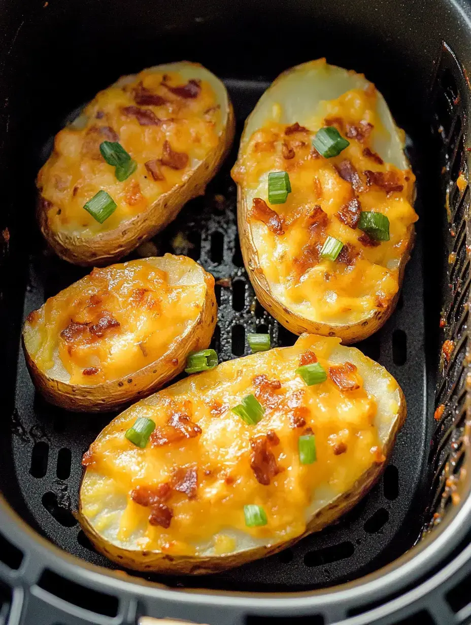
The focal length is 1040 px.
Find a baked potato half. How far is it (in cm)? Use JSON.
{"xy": [241, 459], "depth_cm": 33.2}
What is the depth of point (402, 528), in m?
0.359
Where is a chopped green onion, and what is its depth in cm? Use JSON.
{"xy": [330, 142], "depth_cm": 37.6}
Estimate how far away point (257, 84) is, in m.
0.424
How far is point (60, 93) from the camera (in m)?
0.413
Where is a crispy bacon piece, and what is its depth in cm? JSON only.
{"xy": [174, 430], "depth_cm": 34.1}
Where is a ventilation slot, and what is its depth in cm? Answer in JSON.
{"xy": [78, 594], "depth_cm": 31.4}
